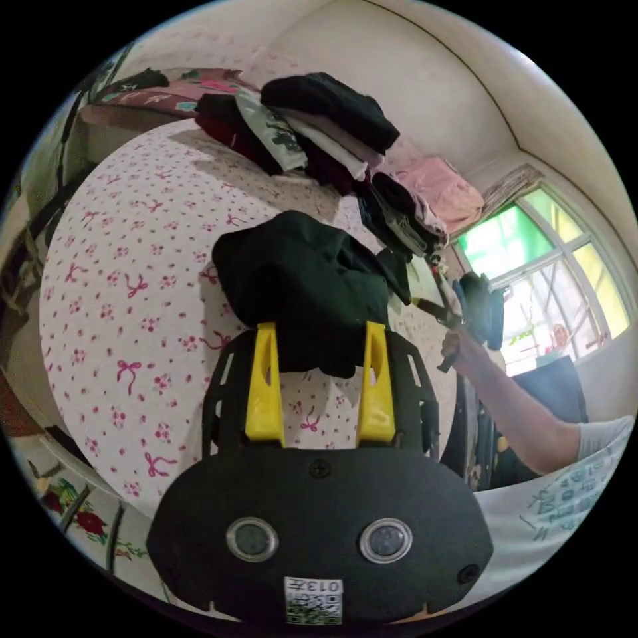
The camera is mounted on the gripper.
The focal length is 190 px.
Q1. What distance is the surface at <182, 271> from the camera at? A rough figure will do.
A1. 7 inches

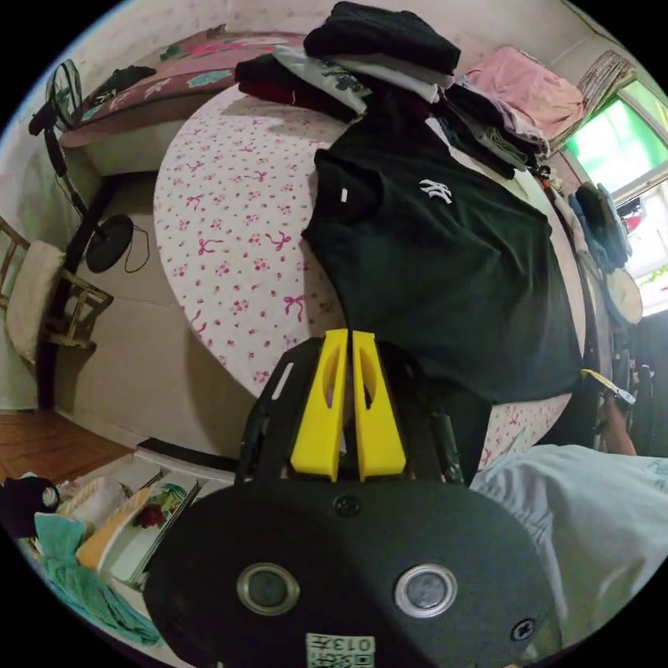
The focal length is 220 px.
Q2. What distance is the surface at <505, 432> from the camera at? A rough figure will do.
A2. 11 inches

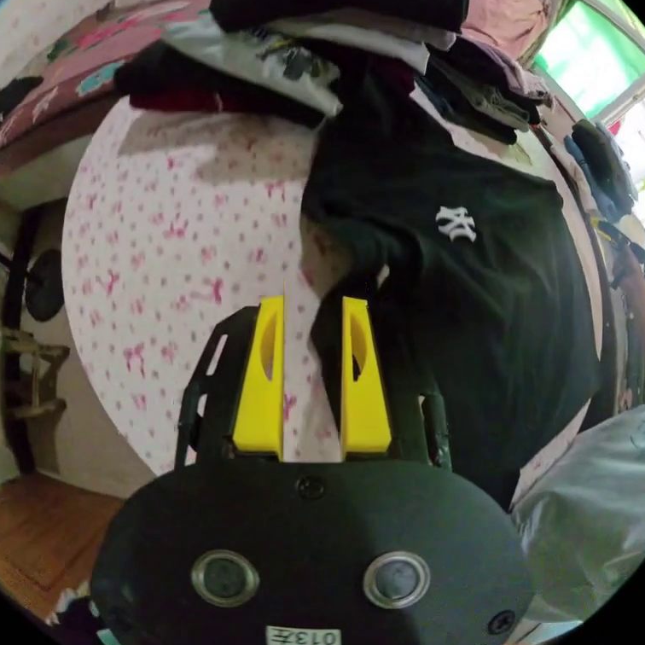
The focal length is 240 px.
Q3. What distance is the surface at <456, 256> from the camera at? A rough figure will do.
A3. 10 inches

